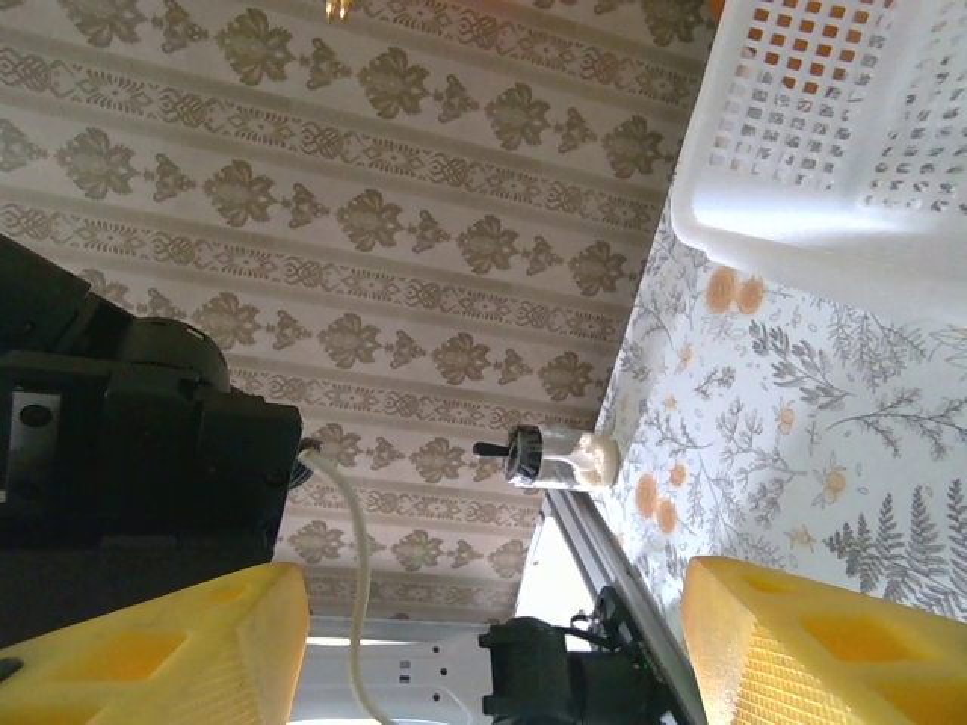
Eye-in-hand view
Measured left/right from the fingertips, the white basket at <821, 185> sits 211 mm right.
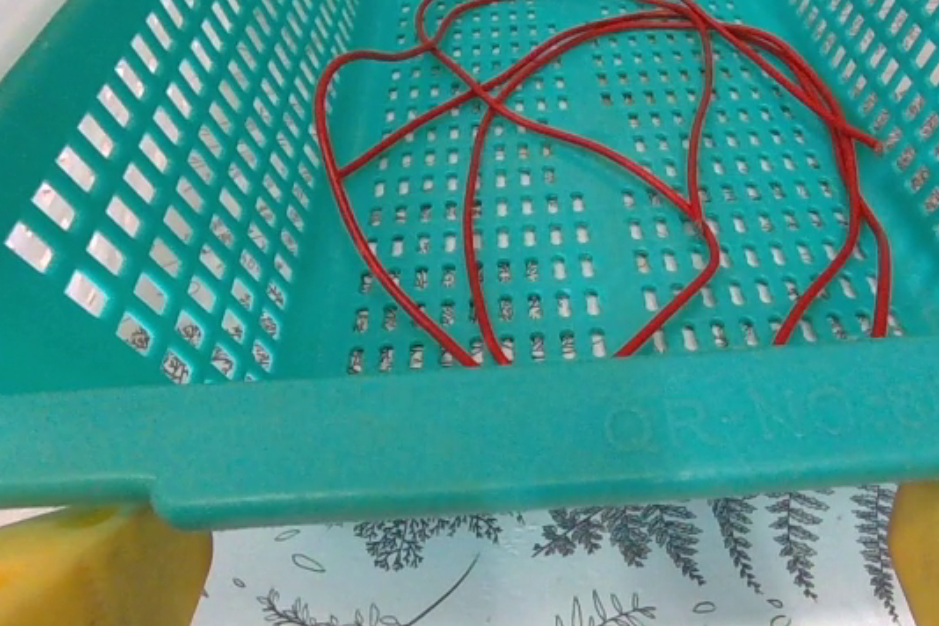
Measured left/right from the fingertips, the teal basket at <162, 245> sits 87 mm left.
